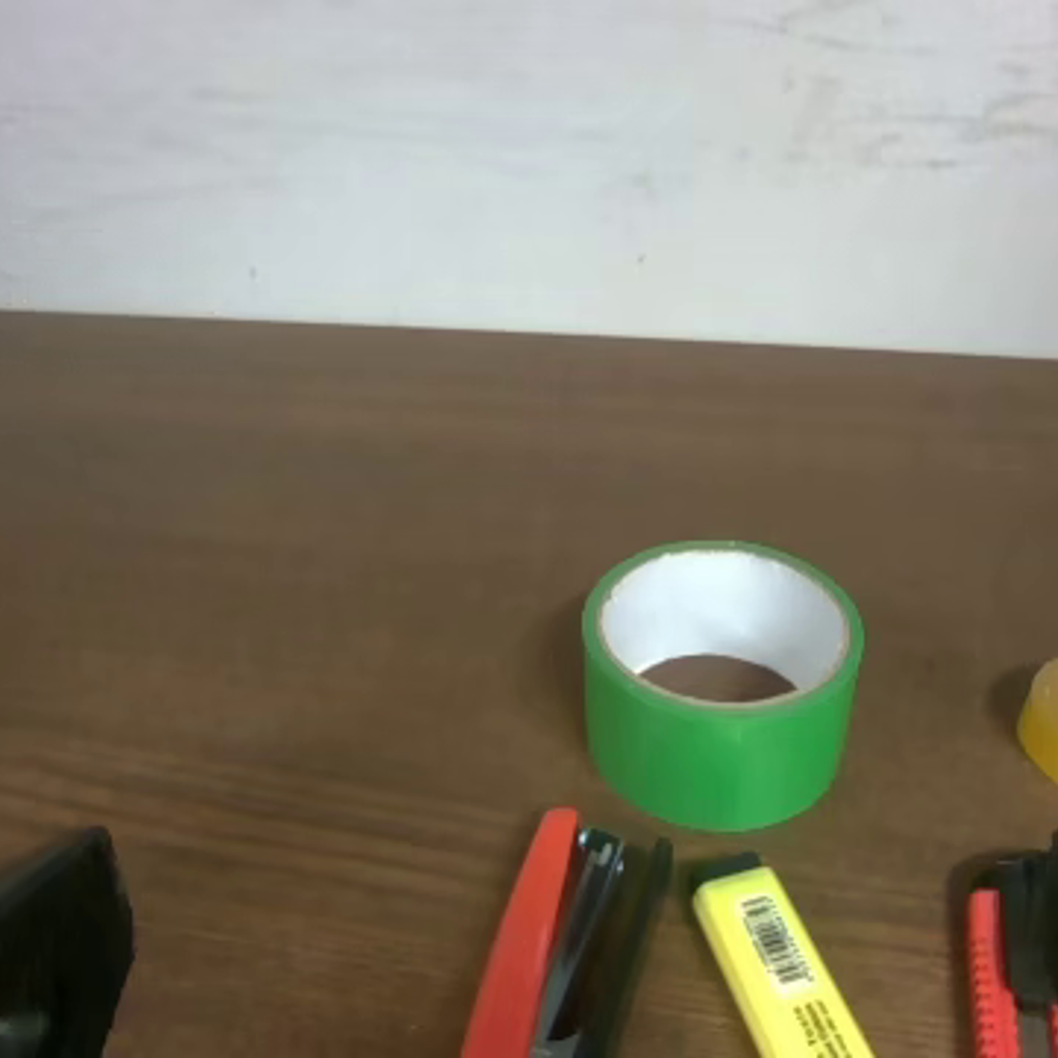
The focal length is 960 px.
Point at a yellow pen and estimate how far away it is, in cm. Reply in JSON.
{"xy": [771, 956], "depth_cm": 24.5}
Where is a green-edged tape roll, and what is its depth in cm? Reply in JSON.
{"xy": [721, 765], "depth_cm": 28.0}
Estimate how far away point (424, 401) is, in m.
0.552
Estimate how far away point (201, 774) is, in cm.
31.9
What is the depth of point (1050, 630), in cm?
37.5
